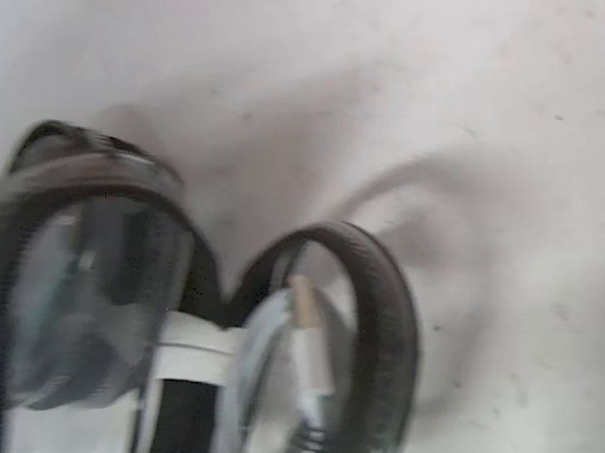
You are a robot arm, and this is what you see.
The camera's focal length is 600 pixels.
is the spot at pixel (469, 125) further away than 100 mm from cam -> yes
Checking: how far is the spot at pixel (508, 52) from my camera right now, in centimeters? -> About 16.4 cm.
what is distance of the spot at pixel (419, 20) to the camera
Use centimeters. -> 18.9 cm, roughly.
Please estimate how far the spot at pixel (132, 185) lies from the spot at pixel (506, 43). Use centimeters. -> roughly 10.3 cm
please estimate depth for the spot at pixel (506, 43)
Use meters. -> Looks like 0.165 m.
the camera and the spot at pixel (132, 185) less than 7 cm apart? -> no
